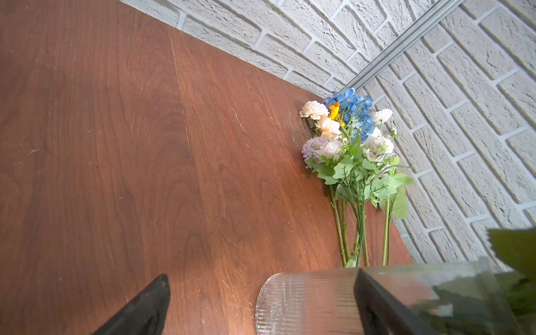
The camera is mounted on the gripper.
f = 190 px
### I'm aiming for the green stem at (334, 201): left or right from here?
Right

### Along the approach vector, what's the offset from the TCP to the green stem at (334, 201)? Roughly is fine.
Roughly 277 millimetres

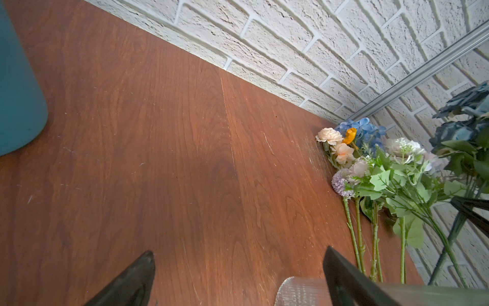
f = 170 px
### I'm aiming for the thick green stem at (345, 200): left or right from here?
Right

### Along the approach vector, what's the offset from the TCP to the thick green stem at (345, 200)? Roughly is fine.
Roughly 278 millimetres

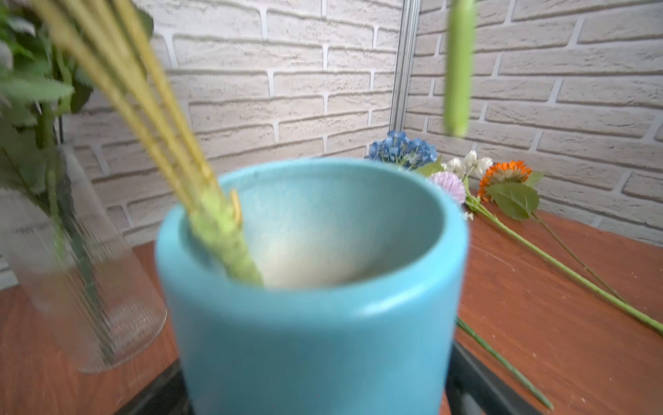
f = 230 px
### I'm aiming for the thick green stem at (461, 323): left or right from here?
Right

### Along the approach vector, what's the offset from the TCP to the thick green stem at (461, 323)? Roughly is fine.
Roughly 123 millimetres

